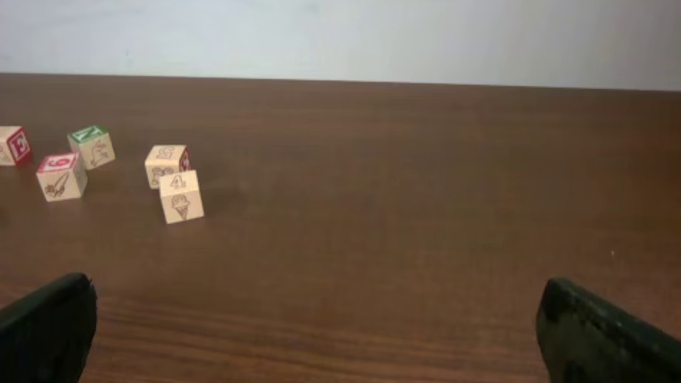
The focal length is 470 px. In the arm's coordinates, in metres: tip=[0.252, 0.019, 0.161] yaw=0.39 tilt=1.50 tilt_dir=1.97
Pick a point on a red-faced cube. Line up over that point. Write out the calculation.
Red-faced cube: pixel (59, 177)
Going straight down, the gripper lands: below the picture
Error right in the picture ≈ -0.231 m
Error up in the picture ≈ 0.267 m
Picture right, in the arm's axes = (cos(yaw), sin(yaw)) = (cos(0.39), sin(0.39)) = (0.925, 0.380)
Picture up, in the arm's axes = (-sin(yaw), cos(yaw)) = (-0.380, 0.925)
Move = error right * picture right + error up * picture up = -0.231 * (0.925, 0.380) + 0.267 * (-0.380, 0.925) = (-0.315, 0.159) m
Target = tip + move = (0.252, 0.019) + (-0.315, 0.159) = (-0.063, 0.178) m
Distance to move = sqrt((-0.315)^2 + 0.159^2) = 0.353 m
Lined up before moving (within 0.02 m)? 0.353 >= 0.02, so no
